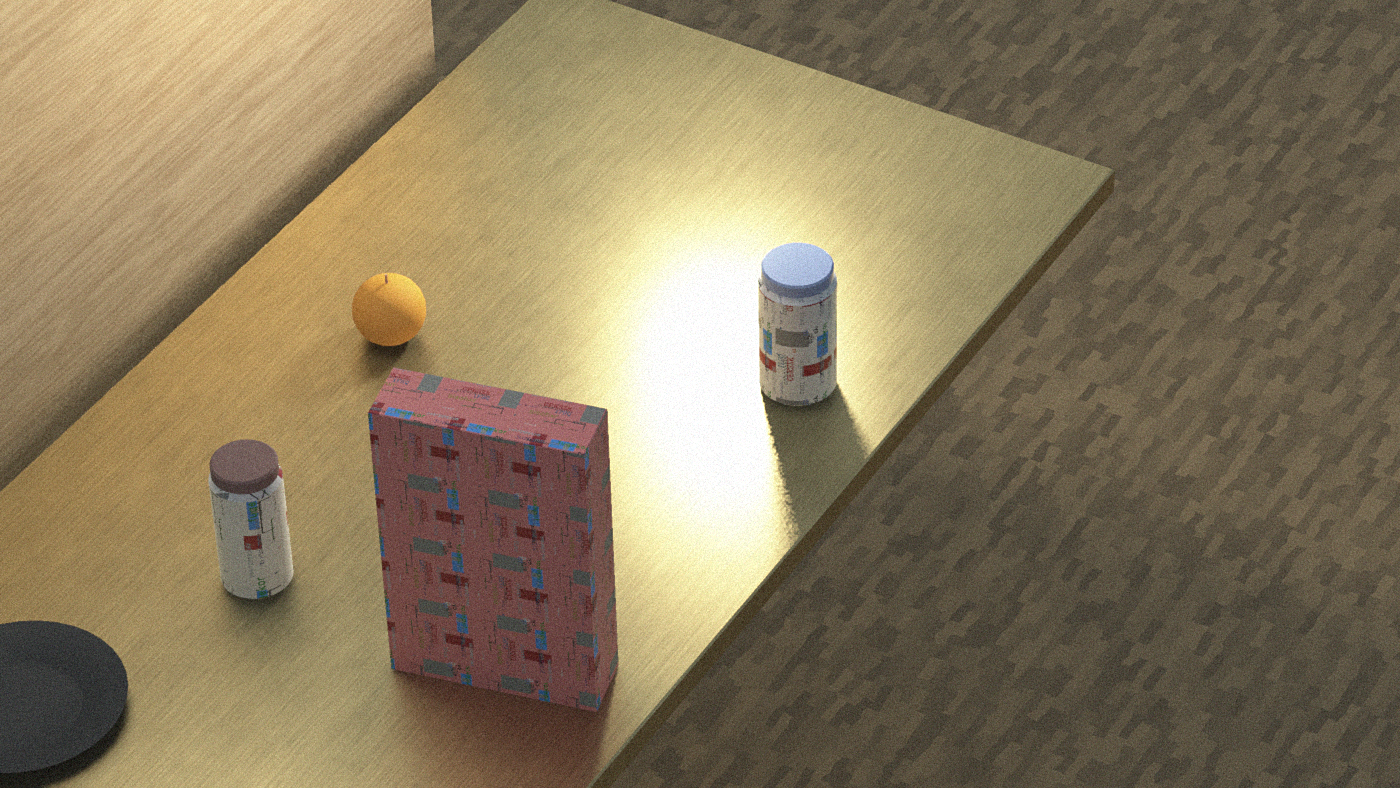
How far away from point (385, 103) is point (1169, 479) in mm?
1167

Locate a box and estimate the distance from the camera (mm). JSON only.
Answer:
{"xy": [496, 537], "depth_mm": 3514}

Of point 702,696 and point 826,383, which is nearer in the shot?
point 826,383

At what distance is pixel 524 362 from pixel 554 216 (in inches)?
8.84

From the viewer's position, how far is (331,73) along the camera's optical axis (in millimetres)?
4449

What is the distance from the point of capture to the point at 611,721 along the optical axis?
360.5 centimetres

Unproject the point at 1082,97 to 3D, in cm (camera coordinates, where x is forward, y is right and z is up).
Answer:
(575.4, 52.4, 40.6)

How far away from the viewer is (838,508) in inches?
150.93

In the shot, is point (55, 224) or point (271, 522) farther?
point (55, 224)

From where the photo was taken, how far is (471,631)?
3597 millimetres

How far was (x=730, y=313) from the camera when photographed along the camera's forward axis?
158.35 inches

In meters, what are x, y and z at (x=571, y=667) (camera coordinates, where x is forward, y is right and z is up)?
(3.587, -0.110, -0.234)

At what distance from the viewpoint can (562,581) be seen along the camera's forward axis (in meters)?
3.523

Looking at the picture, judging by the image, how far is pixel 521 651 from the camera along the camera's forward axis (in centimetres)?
359.4

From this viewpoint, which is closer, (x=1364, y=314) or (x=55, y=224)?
(x=55, y=224)

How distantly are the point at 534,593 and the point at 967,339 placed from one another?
0.632 m

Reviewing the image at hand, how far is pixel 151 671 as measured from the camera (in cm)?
366.2

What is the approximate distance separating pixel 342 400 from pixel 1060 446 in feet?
4.895
